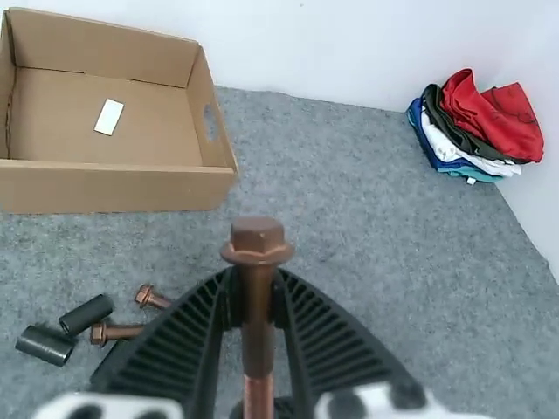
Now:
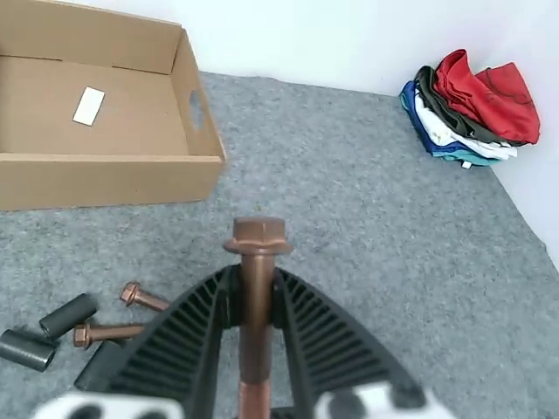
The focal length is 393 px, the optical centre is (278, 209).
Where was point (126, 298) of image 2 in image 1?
[140, 300]
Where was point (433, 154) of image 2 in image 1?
[438, 169]
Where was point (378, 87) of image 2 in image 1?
[385, 103]
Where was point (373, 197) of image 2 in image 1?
[378, 211]
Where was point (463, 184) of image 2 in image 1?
[467, 200]
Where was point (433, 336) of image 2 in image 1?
[435, 347]
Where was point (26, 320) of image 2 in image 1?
[47, 318]
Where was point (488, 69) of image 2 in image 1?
[494, 88]
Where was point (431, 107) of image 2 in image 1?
[437, 124]
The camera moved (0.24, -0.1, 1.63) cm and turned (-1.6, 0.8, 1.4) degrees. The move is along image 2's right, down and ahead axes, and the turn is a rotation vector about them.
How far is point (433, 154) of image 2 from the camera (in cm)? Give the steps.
Same point in image 1: (438, 169)
Lens distortion: small
With the camera's turn undone = (438, 169) rotated by (1.6, -0.8, -1.4) degrees = (431, 154)
Disparity in x = 431 - 433 = -2 px, too small to triangulate
Depth by eye: about 62.8 cm
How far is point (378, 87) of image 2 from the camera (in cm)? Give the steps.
Same point in image 1: (385, 103)
Lens distortion: small
With the camera's turn undone = (385, 103) rotated by (1.6, -0.8, -1.4) degrees = (377, 89)
Disparity in y = 89 - 87 = 2 px, too small to triangulate
Depth by eye: about 66.3 cm
